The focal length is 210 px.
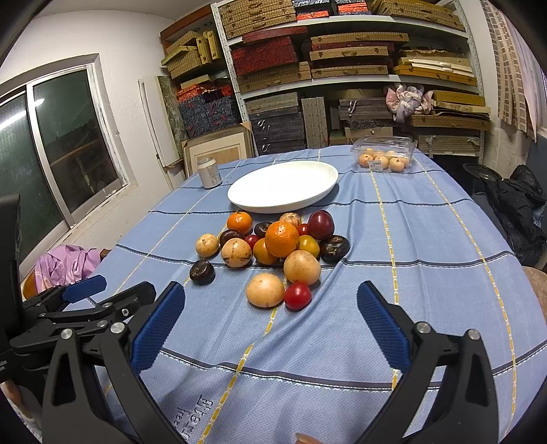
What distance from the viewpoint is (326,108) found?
1313mm

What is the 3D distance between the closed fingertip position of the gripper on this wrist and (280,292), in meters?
0.121

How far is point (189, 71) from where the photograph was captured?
1.351 m

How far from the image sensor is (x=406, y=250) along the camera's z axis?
25.9 cm

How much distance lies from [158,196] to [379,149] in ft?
5.179

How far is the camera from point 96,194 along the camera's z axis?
3.547 ft

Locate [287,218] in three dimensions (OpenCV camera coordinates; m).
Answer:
(0.028, -0.011, 0.346)

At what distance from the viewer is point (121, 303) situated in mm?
108

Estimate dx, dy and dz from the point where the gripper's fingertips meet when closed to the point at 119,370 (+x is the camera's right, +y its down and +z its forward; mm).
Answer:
(-49, 10, -88)

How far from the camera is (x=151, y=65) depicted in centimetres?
120.2

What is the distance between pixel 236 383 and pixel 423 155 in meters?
0.738

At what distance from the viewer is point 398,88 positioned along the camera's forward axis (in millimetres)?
1003

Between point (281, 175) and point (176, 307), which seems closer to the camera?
point (176, 307)

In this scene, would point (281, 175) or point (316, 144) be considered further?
point (316, 144)

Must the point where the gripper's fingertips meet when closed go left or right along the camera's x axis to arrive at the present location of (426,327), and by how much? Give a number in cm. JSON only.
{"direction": "right", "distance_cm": 6.2}

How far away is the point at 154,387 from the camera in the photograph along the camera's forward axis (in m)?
0.161

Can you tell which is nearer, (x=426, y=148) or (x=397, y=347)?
(x=397, y=347)

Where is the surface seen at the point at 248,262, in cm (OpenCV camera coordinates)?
(-3.3, 5.6, 31.2)

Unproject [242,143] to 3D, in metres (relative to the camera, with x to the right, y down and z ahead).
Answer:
(-0.205, -0.601, 1.468)

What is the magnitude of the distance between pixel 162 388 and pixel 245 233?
0.286m

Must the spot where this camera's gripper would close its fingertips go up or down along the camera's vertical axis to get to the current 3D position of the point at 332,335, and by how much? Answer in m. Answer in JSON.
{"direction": "down", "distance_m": 0.081}

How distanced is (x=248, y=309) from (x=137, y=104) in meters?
1.736

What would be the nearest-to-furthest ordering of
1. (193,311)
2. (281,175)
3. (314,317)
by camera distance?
(314,317) → (193,311) → (281,175)

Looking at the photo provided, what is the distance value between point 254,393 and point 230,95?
1.786 metres

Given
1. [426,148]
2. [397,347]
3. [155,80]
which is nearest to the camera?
[397,347]

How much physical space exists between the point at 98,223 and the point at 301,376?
1477mm

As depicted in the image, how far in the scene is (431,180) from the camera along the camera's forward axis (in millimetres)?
394
